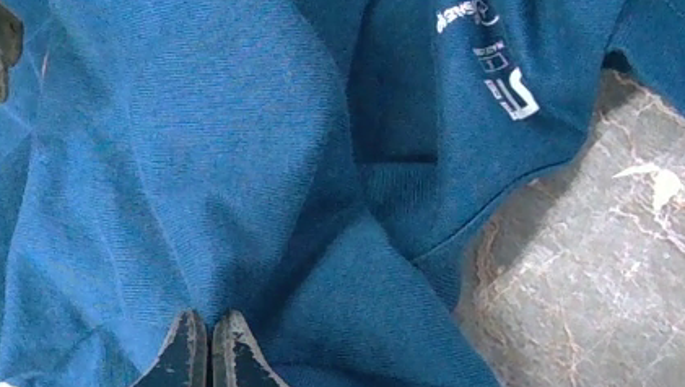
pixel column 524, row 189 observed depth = 178 millimetres.
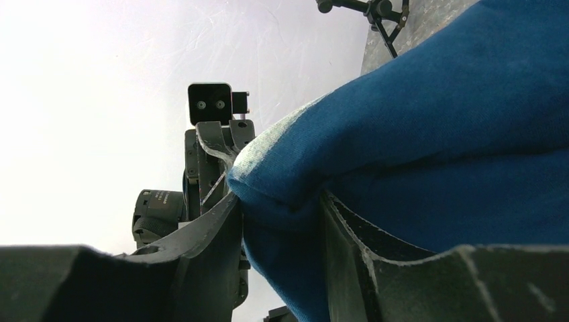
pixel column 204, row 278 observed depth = 80 millimetres.
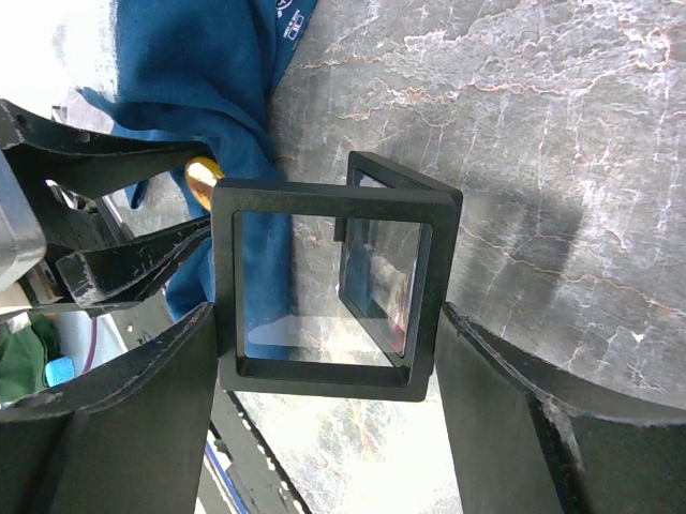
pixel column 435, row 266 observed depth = 137 millimetres.
